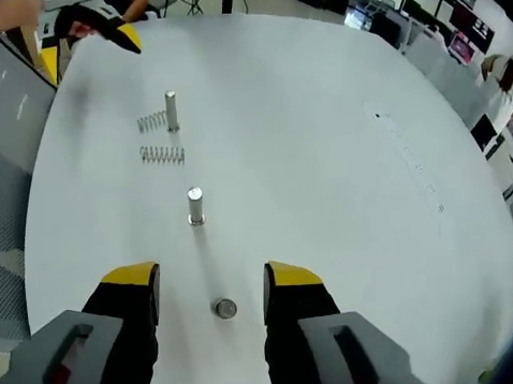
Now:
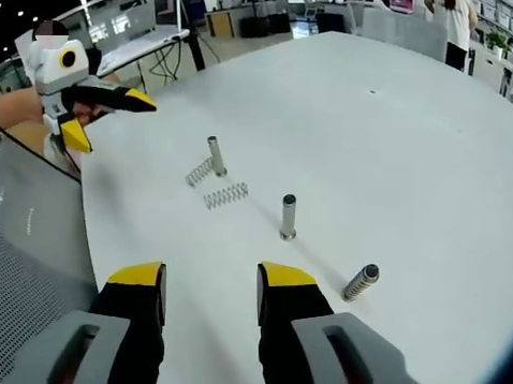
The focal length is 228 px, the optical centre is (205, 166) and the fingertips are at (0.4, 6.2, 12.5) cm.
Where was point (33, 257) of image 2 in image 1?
out of view
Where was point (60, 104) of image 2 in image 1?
[52, 24]
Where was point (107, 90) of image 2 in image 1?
[104, 18]
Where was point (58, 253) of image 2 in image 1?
[17, 150]
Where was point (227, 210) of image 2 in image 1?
[157, 169]
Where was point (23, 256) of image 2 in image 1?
out of view
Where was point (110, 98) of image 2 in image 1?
[104, 26]
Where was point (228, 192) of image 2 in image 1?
[165, 152]
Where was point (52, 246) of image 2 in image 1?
[13, 142]
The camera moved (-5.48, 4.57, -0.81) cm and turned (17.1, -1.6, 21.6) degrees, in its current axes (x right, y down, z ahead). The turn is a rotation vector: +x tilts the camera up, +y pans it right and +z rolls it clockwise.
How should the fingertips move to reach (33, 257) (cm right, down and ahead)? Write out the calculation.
In image 1: out of view, so can't triangulate
Depth by eye ≈ 19.8 cm
Right of the camera ≈ -20.4 cm
Down from the camera ≈ 11.0 cm
Offset = (right, down, depth) - fingertips = (-20.4, 11.0, 19.8) - (0.4, 6.2, 12.5) = (-20.8, 4.8, 7.3) cm
Between the fingers? no
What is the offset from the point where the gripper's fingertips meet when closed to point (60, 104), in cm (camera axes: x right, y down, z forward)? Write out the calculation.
In image 1: (52, 24)
Lens distortion: too large to triangulate
Depth by eye ≈ 23.6 cm
Right of the camera ≈ -18.1 cm
Down from the camera ≈ -7.7 cm
Offset = (right, down, depth) - fingertips = (-18.1, -7.7, 23.6) - (0.4, 6.2, 12.5) = (-18.5, -13.9, 11.1) cm
Between the fingers? no
